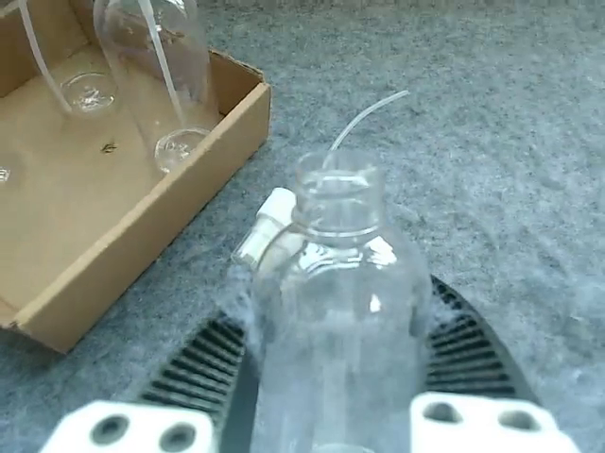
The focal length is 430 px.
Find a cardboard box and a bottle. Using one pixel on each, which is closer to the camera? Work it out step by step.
Cardboard box: pixel (89, 216), depth ≈ 21.8 cm
Bottle: pixel (341, 302), depth ≈ 9.1 cm
Depths: 9.1 < 21.8
Answer: bottle
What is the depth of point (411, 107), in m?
0.274
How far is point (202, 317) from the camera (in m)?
0.195
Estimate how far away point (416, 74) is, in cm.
29.0
